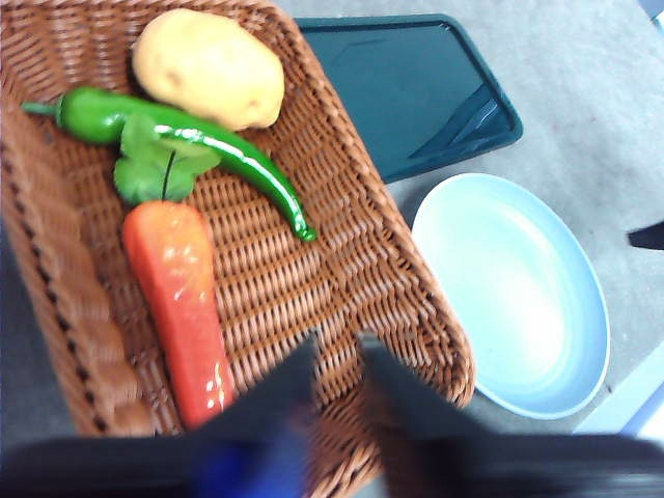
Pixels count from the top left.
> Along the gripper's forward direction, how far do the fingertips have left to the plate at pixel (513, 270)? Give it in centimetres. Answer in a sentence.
Ignoring sideways offset, the plate at pixel (513, 270) is ahead of the fingertips along the approach axis by 26.1 centimetres.
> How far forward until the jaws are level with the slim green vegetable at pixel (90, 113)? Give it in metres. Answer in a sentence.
In the gripper's forward direction, the gap from the tips to the slim green vegetable at pixel (90, 113) measures 0.151 metres.
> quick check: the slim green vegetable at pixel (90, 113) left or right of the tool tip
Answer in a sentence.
Relative to the end effector, the slim green vegetable at pixel (90, 113) falls on the left.
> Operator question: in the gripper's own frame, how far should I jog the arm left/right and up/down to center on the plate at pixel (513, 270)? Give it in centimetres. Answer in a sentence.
To line the gripper up with the plate at pixel (513, 270) in its own frame, it should move 15.0 centimetres to the right and 8.8 centimetres down.
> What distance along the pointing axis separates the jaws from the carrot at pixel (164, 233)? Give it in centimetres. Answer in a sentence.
Along where the gripper points, the separation between its tips and the carrot at pixel (164, 233) is 11.3 centimetres.
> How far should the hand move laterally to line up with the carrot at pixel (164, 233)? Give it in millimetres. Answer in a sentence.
The lateral offset of the carrot at pixel (164, 233) from the gripper fingertips is 89 millimetres to the left.
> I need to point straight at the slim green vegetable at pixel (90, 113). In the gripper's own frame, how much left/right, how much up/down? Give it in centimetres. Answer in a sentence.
To line the gripper up with the slim green vegetable at pixel (90, 113) in its own frame, it should move 13.5 centimetres to the left and 5.1 centimetres up.
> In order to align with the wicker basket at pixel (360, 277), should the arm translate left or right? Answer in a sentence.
With the gripper as reference, the wicker basket at pixel (360, 277) sits to the right.
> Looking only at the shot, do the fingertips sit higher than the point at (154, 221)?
No.
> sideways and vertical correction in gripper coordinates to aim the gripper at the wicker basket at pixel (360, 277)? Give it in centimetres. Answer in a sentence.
To center the wicker basket at pixel (360, 277) on the tool axis, the gripper moves 1.3 centimetres to the right and 5.2 centimetres down.
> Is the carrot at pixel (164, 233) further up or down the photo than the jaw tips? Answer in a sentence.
In the photo, the carrot at pixel (164, 233) appears further up.
